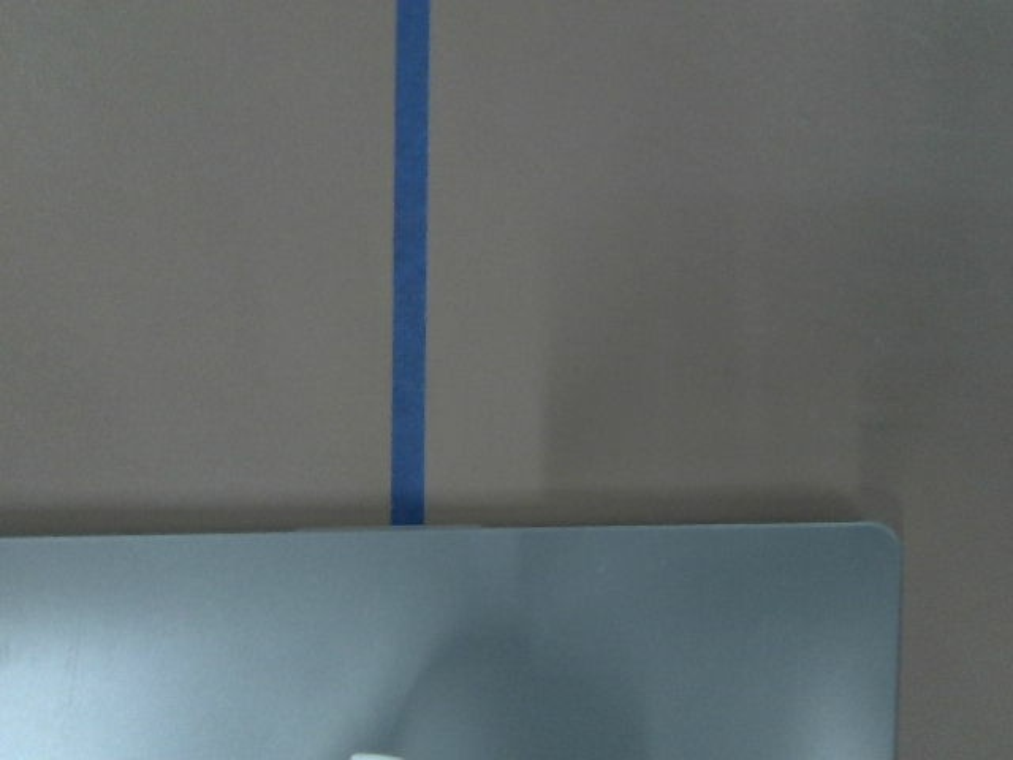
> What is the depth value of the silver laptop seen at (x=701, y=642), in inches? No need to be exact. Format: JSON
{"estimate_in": 9}
